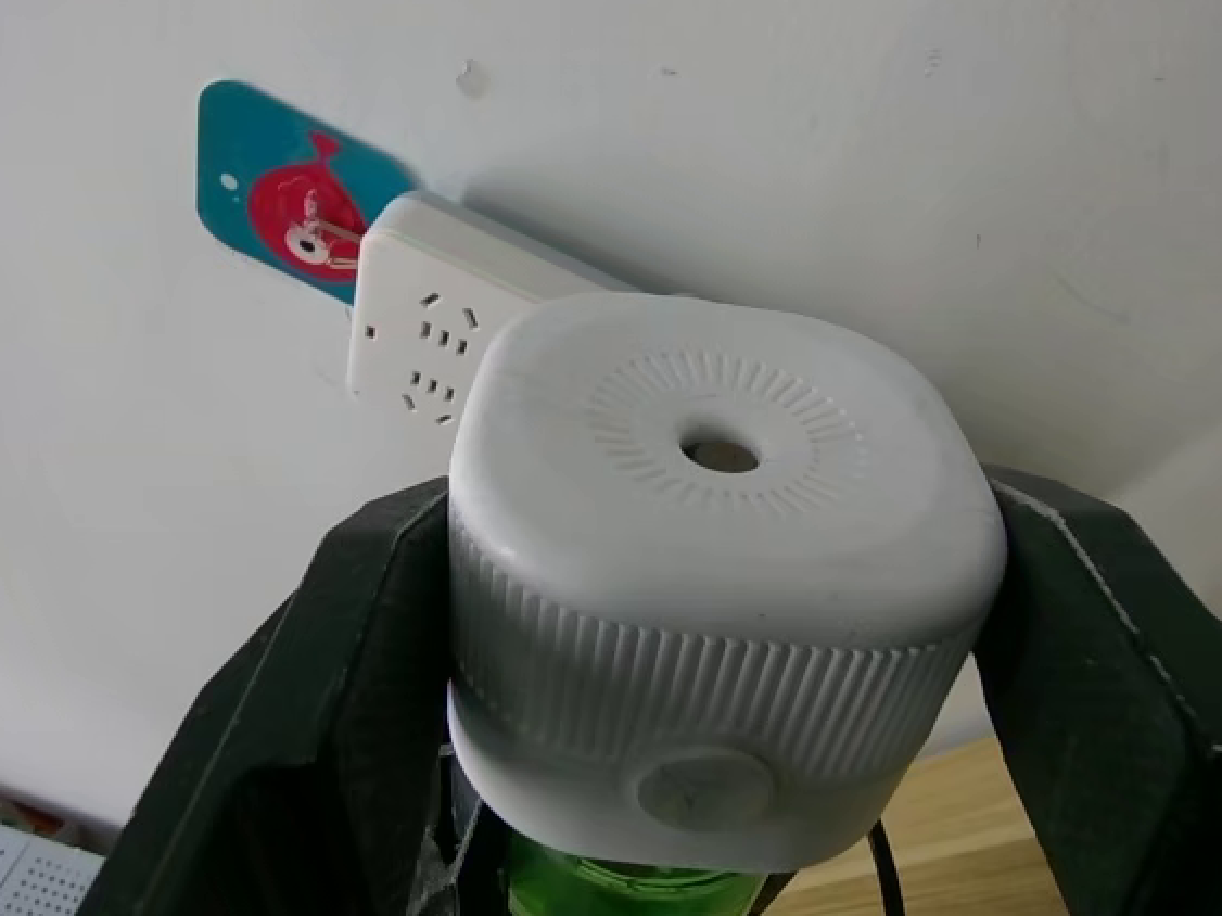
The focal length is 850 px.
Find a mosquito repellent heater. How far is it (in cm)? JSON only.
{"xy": [728, 539], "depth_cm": 7.6}
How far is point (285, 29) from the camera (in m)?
0.239
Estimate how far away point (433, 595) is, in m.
0.082
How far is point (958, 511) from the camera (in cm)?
8.2
